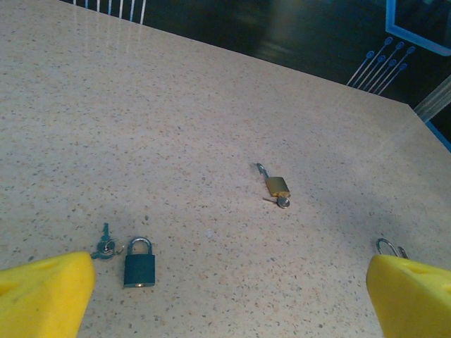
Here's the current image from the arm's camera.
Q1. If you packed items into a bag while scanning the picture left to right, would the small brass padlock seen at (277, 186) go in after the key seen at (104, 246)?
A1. Yes

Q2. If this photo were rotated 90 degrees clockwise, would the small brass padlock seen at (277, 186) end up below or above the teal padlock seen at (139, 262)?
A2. Below

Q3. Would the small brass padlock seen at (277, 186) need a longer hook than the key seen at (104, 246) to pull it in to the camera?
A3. Yes

